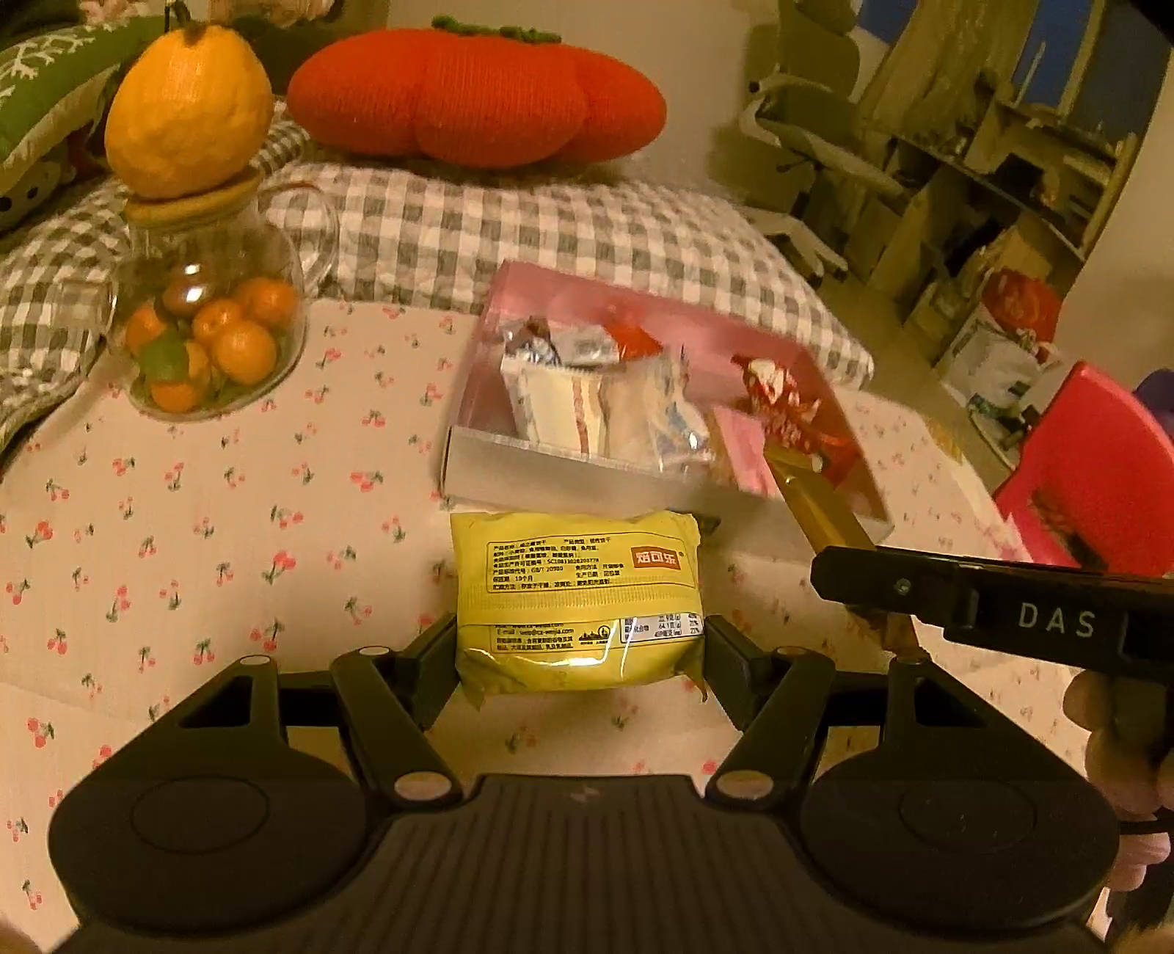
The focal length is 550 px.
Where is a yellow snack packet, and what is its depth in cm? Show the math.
Pixel: (564, 601)
Opposite edges: (457, 608), (699, 598)
Apparent size = √((699 - 457)² + (608 - 598)²) = 242 px
Physical size ≈ 6.6 cm
Depth = focal length · physical size / apparent size = 550 · 6.6 / 242 = 15.0 cm
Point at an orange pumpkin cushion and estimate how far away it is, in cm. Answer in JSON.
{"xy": [491, 100], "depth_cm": 31.9}
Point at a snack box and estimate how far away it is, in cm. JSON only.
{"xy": [486, 465], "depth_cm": 25.2}
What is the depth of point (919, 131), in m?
1.62
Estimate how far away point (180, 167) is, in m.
0.17
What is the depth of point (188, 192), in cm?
18.8
